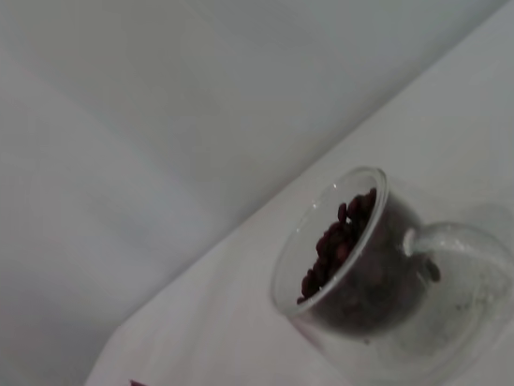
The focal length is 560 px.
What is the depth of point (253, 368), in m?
0.432
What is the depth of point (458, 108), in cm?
41.4
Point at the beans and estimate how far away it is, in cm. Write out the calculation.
Position in the image: (339, 242)
Edges: (300, 303), (367, 192)
Apparent size = √((367 − 300)² + (303 − 192)²) = 130 px
Actual size ≈ 6.5 cm
Distance from the camera = focal length × actual size / apparent size = 560 × 6.5 / 130 = 28.0 cm
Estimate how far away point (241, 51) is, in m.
0.562
